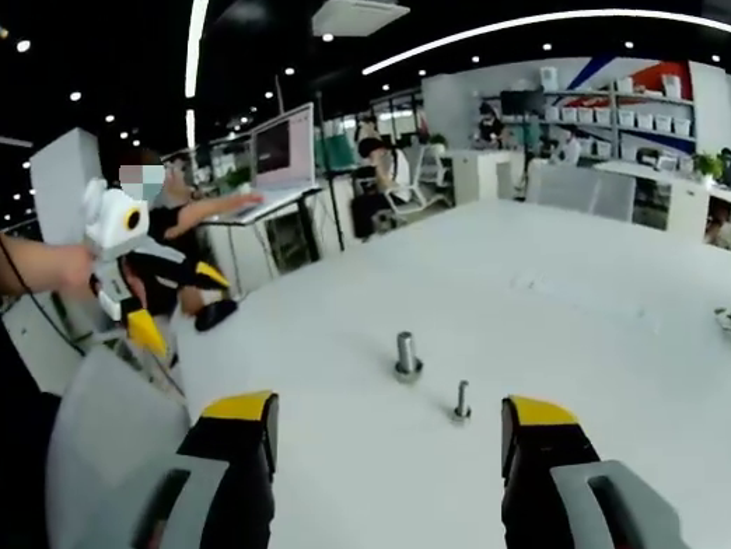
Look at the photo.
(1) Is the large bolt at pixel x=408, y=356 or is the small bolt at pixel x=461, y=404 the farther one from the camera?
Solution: The large bolt is the more distant one.
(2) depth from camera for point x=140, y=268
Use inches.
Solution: Roughly 11.1 in from the viewpoint.
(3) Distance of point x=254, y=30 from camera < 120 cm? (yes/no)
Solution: no
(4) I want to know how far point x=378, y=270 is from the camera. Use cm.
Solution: That's 65.6 cm.
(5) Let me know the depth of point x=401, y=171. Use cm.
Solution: Close to 228.6 cm.
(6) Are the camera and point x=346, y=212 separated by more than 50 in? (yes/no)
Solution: yes
